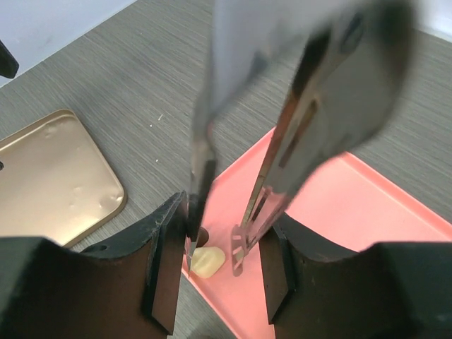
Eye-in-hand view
Moving straight along its axis, the tool tip reaches the level of the pink tray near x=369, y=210 after 0.072 m.
The left/right displacement of the pink tray relative to the tool tip is 0.153 m to the right.
